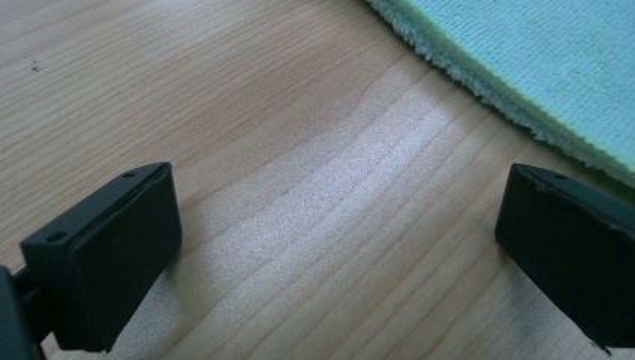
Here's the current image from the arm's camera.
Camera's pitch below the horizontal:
68°
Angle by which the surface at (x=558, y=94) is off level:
1°
